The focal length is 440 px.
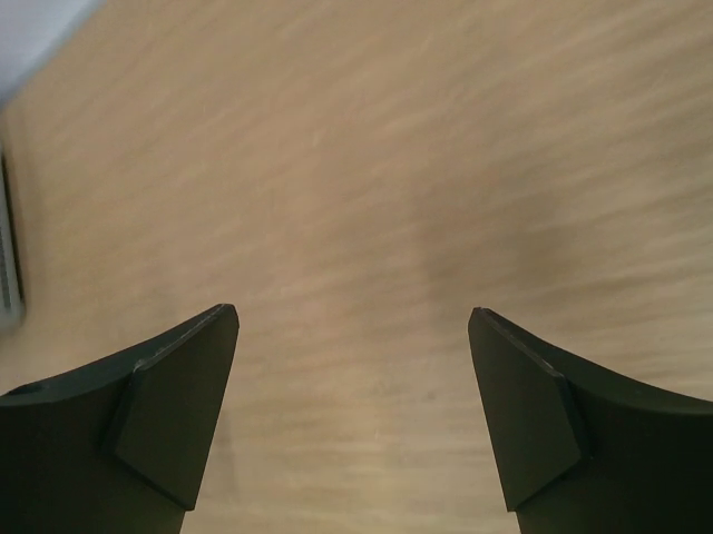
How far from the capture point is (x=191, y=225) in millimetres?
391

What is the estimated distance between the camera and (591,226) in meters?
0.222

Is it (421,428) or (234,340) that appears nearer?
(234,340)

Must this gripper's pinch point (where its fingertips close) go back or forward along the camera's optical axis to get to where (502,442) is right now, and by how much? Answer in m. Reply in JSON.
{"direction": "back", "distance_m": 0.032}

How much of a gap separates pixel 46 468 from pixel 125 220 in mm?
440

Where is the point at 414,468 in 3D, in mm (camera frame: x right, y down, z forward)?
(36, 129, 276)

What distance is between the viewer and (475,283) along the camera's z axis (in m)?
0.255

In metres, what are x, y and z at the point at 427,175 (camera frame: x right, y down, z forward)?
(0.043, -0.057, 0.270)

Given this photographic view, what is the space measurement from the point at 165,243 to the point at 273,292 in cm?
14.4

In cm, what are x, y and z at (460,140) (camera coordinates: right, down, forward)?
(6.1, -7.5, 25.9)

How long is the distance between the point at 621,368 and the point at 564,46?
0.557 feet

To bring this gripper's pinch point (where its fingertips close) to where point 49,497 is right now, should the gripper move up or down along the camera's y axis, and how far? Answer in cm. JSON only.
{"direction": "down", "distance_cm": 1.7}

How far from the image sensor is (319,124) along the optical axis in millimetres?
315

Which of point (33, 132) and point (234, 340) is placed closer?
point (234, 340)

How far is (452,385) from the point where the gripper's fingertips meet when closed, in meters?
0.139

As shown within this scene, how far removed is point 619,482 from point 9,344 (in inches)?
29.85

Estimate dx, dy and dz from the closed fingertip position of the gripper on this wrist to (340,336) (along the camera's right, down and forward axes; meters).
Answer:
(-0.010, 0.031, 0.156)

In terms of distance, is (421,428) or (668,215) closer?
(668,215)

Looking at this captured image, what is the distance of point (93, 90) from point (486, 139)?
454 mm

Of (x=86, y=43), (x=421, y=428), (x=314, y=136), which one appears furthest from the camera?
(x=86, y=43)

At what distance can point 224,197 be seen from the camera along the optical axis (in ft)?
1.206

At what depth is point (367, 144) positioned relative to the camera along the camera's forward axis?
0.294 metres

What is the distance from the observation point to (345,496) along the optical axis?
304mm

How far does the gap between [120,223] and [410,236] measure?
0.333 m

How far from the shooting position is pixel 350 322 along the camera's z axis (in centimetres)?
30.2

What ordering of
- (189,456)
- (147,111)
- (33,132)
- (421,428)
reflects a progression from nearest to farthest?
(189,456) < (421,428) < (147,111) < (33,132)

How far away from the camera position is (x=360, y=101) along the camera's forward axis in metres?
0.296
